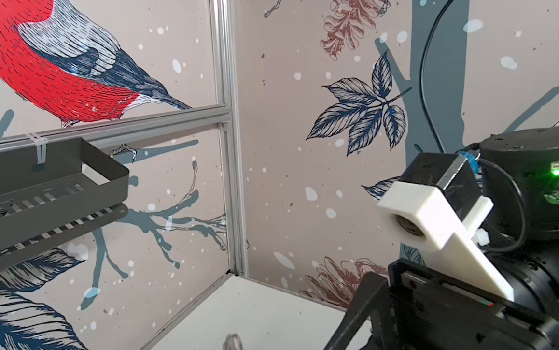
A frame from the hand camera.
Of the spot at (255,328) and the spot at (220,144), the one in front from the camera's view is the spot at (255,328).
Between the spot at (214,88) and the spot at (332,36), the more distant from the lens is the spot at (214,88).
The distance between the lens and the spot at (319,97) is 0.707 meters.
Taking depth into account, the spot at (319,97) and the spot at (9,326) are 0.660 meters apart.
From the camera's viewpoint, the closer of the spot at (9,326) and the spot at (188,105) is the spot at (9,326).
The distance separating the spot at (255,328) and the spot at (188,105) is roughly 0.484 meters.
